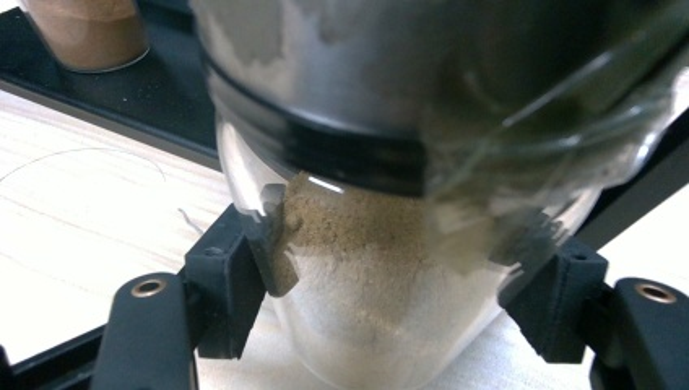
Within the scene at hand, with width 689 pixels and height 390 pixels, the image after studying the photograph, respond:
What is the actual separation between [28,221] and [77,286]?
0.057 m

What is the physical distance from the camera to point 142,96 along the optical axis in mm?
235

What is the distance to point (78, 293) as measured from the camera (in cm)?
17.7

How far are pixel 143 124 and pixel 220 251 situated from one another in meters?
0.183

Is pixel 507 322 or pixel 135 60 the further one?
pixel 135 60

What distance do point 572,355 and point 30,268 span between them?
0.240 meters

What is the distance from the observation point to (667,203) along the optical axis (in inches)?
9.17

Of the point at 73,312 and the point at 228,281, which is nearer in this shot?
the point at 228,281

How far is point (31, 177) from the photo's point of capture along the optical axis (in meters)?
0.218

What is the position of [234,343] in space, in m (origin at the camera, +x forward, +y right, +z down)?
(0.075, -0.023, 0.032)

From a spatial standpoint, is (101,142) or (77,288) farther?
(101,142)

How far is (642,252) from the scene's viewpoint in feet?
0.680

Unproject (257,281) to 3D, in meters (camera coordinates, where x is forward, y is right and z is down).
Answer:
(0.087, -0.021, 0.021)

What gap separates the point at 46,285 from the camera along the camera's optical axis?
17.9 cm

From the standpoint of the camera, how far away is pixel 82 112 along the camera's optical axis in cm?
23.4

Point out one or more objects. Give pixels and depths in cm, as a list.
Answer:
- brown jar [86,31]: 23.3 cm

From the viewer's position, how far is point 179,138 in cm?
21.2

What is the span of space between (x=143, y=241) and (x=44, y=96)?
0.447 feet
